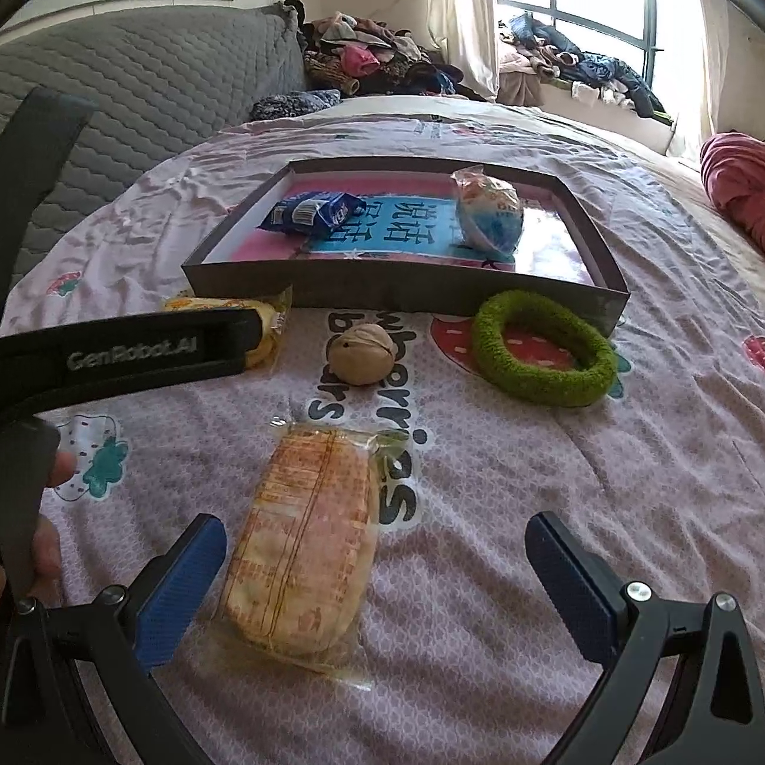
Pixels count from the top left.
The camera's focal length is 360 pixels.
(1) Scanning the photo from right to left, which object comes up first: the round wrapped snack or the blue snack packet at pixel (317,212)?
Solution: the round wrapped snack
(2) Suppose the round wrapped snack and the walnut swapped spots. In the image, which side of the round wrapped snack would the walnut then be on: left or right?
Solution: right
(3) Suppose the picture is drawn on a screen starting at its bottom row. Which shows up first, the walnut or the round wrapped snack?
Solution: the walnut
